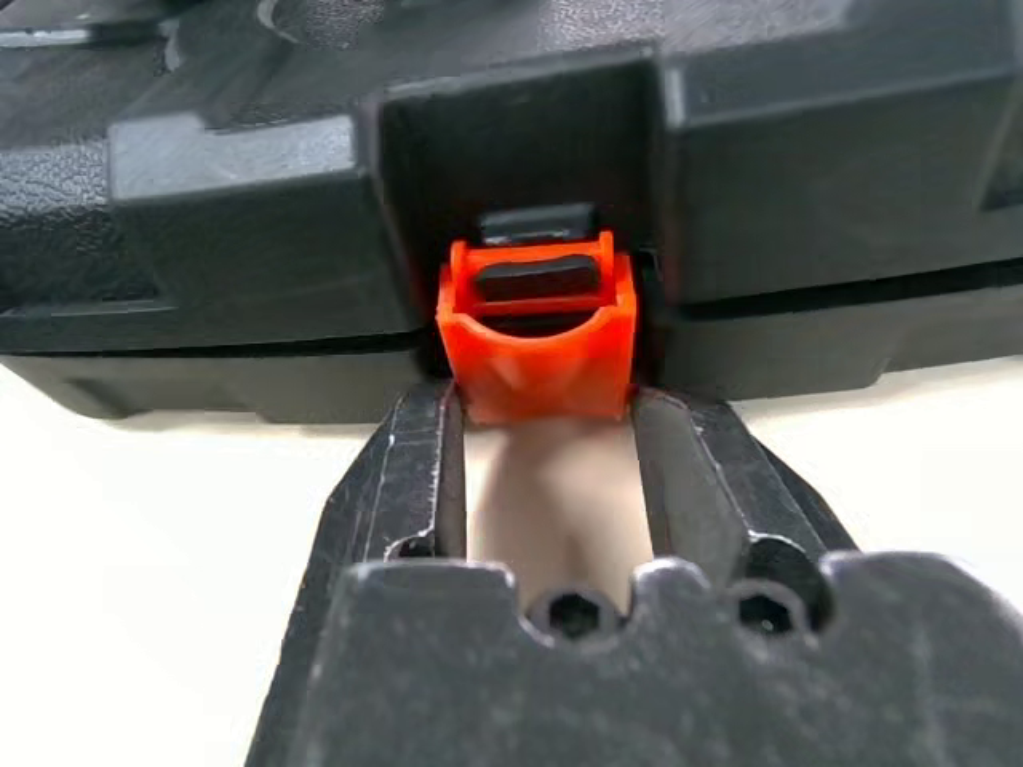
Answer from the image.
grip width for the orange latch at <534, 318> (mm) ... 27
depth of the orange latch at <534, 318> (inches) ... 3.6
